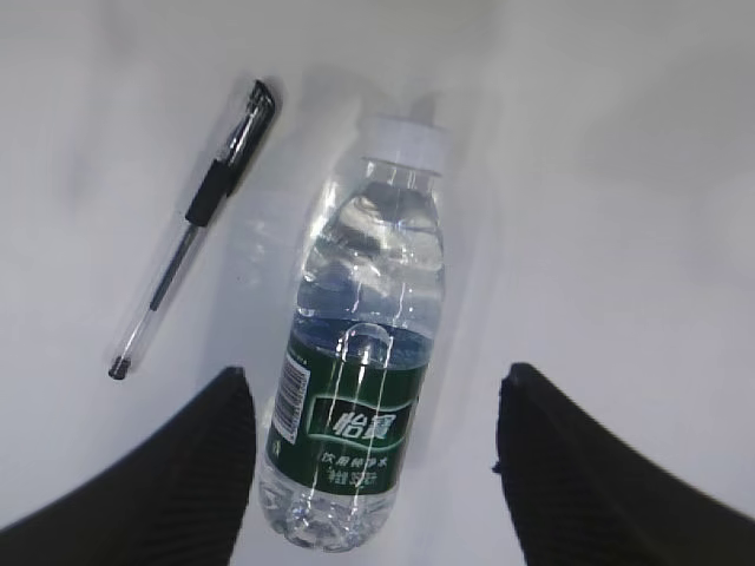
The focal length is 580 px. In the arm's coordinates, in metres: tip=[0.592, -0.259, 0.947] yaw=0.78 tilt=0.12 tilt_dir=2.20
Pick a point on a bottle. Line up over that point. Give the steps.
Bottle: pixel (371, 288)
Where the gripper would land: (363, 247)
Gap right in the image ~ 0.002 m
Gap up in the image ~ -0.015 m
Image right, in the arm's axes = (cos(yaw), sin(yaw)) = (cos(0.78), sin(0.78)) = (0.711, 0.703)
Image up, in the arm's axes = (-sin(yaw), cos(yaw)) = (-0.703, 0.711)
Move = gap right * image right + gap up * image up = 0.002 * (0.711, 0.703) + (-0.015) * (-0.703, 0.711) = (0.012, -0.009) m
Target = tip + move = (0.592, -0.259) + (0.012, -0.009) = (0.604, -0.268) m
Length of the move = sqrt(0.012**2 + (-0.009)**2) = 0.015 m
Lined up already (within 0.02 m)? 0.015 < 0.02, so yes
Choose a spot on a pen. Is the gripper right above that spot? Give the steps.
Pen: pixel (229, 164)
Where the gripper would land: (363, 247)
Gap right in the image ~ -0.057 m
Gap up in the image ~ 0.025 m
Image right, in the arm's axes = (cos(yaw), sin(yaw)) = (cos(0.78), sin(0.78)) = (0.711, 0.703)
Image up, in the arm's axes = (-sin(yaw), cos(yaw)) = (-0.703, 0.711)
Move = gap right * image right + gap up * image up = -0.057 * (0.711, 0.703) + 0.025 * (-0.703, 0.711) = (-0.058, -0.022) m
Target = tip + move = (0.592, -0.259) + (-0.058, -0.022) = (0.534, -0.281) m
Length of the move = sqrt((-0.058)**2 + (-0.022)**2) = 0.062 m
Lined up (within 0.02 m)? 0.062 >= 0.02, so no
